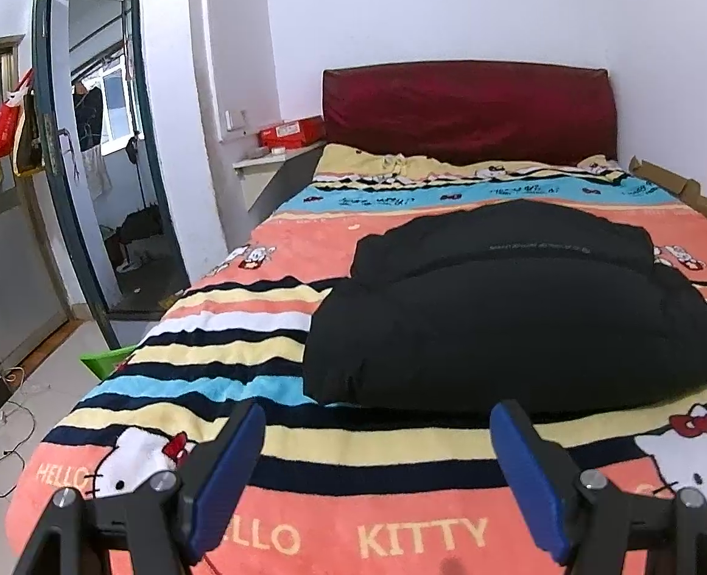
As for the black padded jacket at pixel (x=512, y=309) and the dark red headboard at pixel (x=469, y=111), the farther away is the dark red headboard.
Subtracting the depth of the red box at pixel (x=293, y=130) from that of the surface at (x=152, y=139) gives -0.32 m.
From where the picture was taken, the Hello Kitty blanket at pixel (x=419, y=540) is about 0.22 m away.
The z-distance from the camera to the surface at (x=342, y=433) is 0.35 m.
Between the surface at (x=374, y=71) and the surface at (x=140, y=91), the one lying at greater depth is the surface at (x=374, y=71).
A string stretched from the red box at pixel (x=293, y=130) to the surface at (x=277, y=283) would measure 1.17 m.
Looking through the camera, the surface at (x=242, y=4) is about 1.35 m away.
